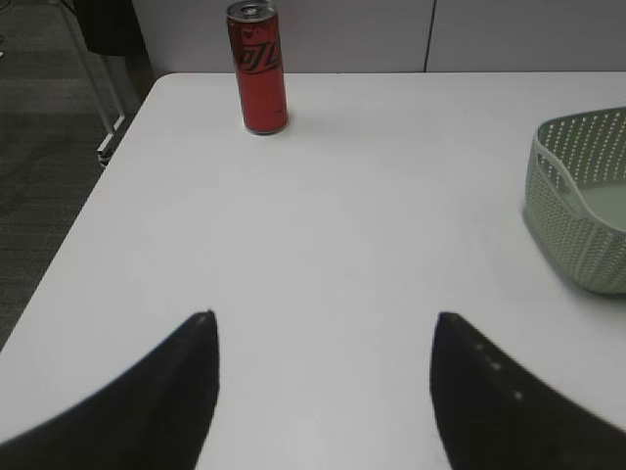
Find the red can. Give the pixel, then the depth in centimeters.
(x=259, y=67), 54.5 centimeters

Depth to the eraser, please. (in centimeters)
Eraser not found.

